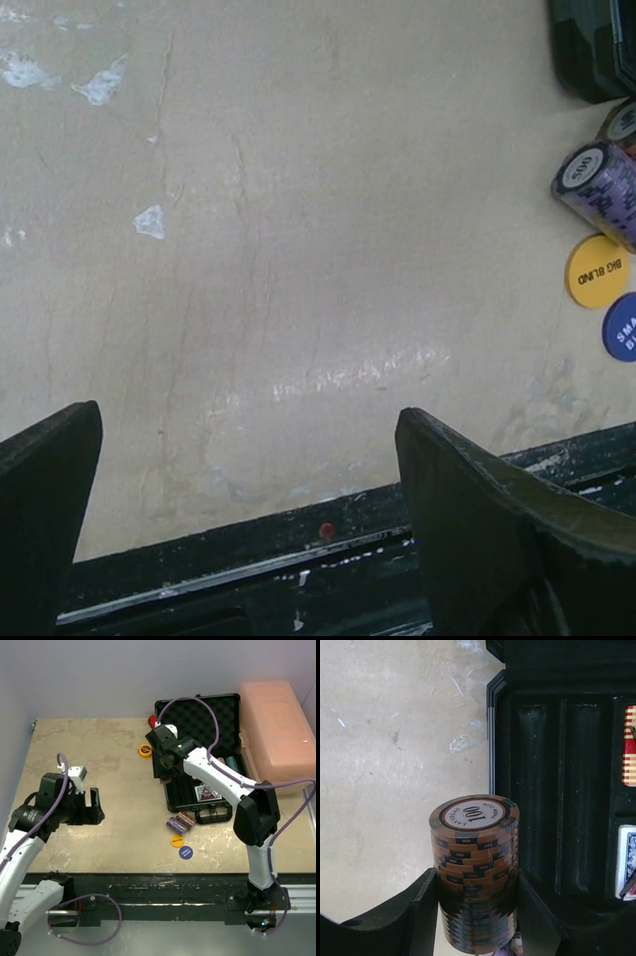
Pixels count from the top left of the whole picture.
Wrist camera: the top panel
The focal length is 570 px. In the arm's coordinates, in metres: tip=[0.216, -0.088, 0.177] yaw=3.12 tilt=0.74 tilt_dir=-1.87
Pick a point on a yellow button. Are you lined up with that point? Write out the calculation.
Yellow button: at (596, 270)
Going straight down, the gripper lands at: (183, 325)
Gap right in the image ≈ 0.267 m
Gap up in the image ≈ 0.031 m
Image right, in the arm's axes = (cos(yaw), sin(yaw)) = (cos(3.12), sin(3.12)) = (-1.000, 0.022)
Image up, in the arm's axes = (-sin(yaw), cos(yaw)) = (-0.022, -1.000)
Move = gap right × image right + gap up × image up = 0.267 × (-1.000, 0.022) + 0.031 × (-0.022, -1.000) = (-0.268, -0.025) m
Target = tip + move = (0.216, -0.088) + (-0.268, -0.025) = (-0.052, -0.113) m
Distance to move = √((-0.268)² + (-0.025)²) = 0.269 m
Lined up (within 0.02 m)? 0.269 ≥ 0.02, so no
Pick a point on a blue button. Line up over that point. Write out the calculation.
Blue button: at (631, 327)
Going straight down, the gripper lands at: (183, 325)
Gap right in the image ≈ 0.301 m
Gap up in the image ≈ -0.008 m
Image right, in the arm's axes = (cos(yaw), sin(yaw)) = (cos(3.12), sin(3.12)) = (-1.000, 0.022)
Image up, in the arm's axes = (-sin(yaw), cos(yaw)) = (-0.022, -1.000)
Move = gap right × image right + gap up × image up = 0.301 × (-1.000, 0.022) + (-0.008) × (-0.022, -1.000) = (-0.301, 0.015) m
Target = tip + move = (0.216, -0.088) + (-0.301, 0.015) = (-0.085, -0.073) m
Distance to move = √((-0.301)² + 0.015²) = 0.301 m
Lined up already (within 0.02 m)? 0.301 ≥ 0.02, so no
